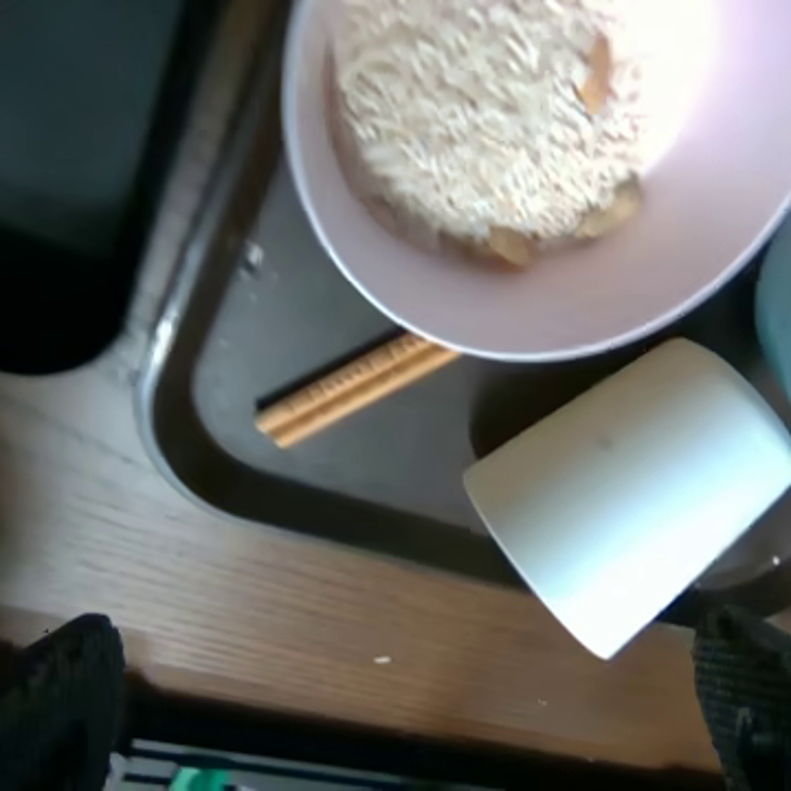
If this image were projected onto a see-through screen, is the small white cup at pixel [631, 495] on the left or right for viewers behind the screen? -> Left
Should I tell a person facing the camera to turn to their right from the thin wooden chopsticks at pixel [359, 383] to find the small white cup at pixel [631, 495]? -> No
